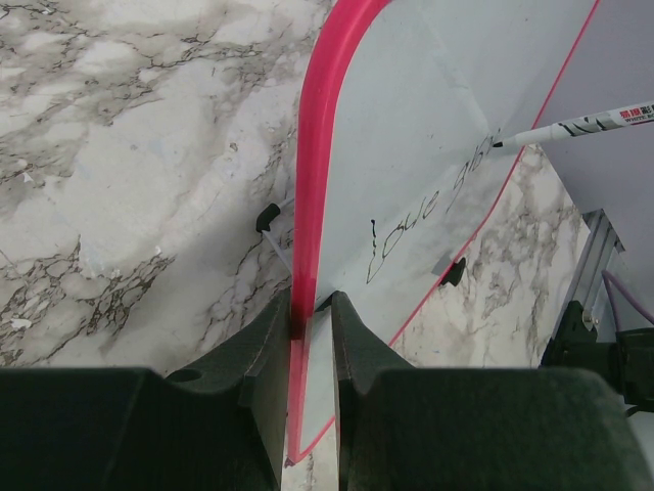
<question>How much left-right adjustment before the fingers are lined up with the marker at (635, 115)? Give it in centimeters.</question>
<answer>16.3cm right</answer>
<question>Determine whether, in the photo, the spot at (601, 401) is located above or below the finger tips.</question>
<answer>below</answer>
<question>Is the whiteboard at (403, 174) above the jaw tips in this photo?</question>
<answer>yes</answer>
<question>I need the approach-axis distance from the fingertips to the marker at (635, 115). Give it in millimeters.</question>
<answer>102mm</answer>
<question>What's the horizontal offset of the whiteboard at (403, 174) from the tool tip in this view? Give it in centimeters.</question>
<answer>3.3cm right</answer>
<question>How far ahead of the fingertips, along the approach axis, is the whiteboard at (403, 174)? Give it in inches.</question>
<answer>1.2in</answer>
